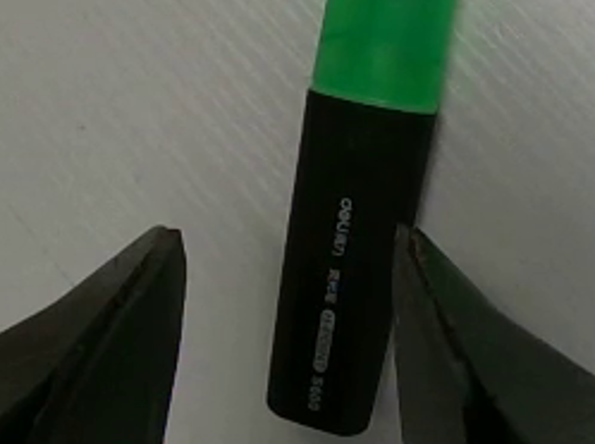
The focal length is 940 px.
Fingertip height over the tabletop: 6.0 cm
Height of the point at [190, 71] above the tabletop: 0.0 cm
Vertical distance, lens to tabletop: 19.8 cm
